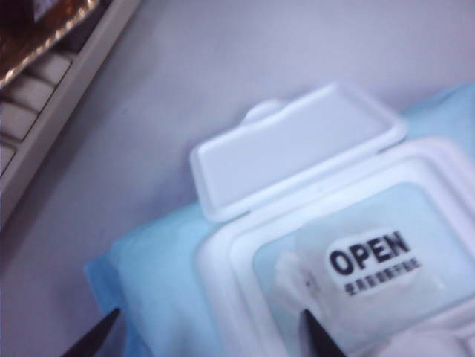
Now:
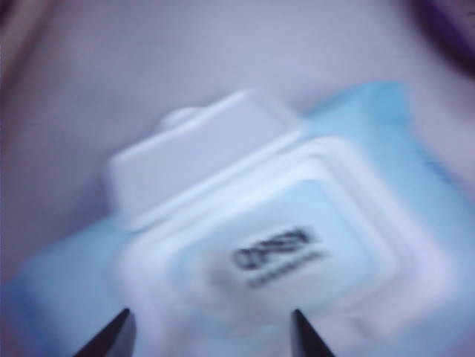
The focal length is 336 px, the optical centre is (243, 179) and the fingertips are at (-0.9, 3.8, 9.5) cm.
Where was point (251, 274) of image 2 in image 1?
[347, 279]
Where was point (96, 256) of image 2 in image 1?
[178, 243]
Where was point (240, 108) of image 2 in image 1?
[329, 102]
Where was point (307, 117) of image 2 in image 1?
[405, 115]
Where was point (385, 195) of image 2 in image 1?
out of view
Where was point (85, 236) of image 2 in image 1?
[168, 223]
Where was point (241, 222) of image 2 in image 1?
[334, 223]
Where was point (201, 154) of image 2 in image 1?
[290, 147]
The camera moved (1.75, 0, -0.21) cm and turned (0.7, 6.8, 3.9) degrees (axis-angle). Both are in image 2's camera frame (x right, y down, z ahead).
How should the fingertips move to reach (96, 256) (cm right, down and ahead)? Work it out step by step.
Match in image 1: (178, 243)
Lens distortion: small
Without the rotation = (178, 243) rotated by (-0.7, -6.8, -3.9) degrees = (140, 255)
Parallax in x = 140 - 96 = 44 px
Pixels from centre = 140 - 243 = -103 px
Depth = (focal length * move right - pixels from centre * move ahead) / parallax = (336 * 1.75 - (-103) * (-0.21)) / 44 = (588 - 21.63) / 44 = 566.37 / 44 = 12.9 cm
Right of the camera = (x - centre x) * depth / focal length = (96 - 243) * 12.9 / 336 = -5.6 cm
Down from the camera = (y - centre y) * depth / focal length = (256 - 179) * 12.9 / 336 = 3.0 cm
Offset = (right, down, depth) - fingertips = (-5.6, 3.0, 12.9) - (-0.9, 3.8, 9.5) = (-4.7, -0.8, 3.4) cm
Is that point where the fingertips would close? no
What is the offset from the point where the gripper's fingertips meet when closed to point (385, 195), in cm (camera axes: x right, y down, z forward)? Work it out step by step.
Match in image 1: out of view, so can't triangulate
Estimated depth: about 14.0 cm
Right of the camera = (x - centre x) * depth / focal length = (385 - 243) * 14.0 / 336 = 5.9 cm
Down from the camera = (y - centre y) * depth / focal length = (195 - 179) * 14.0 / 336 = 0.7 cm
Offset = (right, down, depth) - fingertips = (5.9, 0.7, 14.0) - (-0.9, 3.8, 9.5) = (6.8, -3.1, 4.5) cm
Is that point where the fingertips would close? no
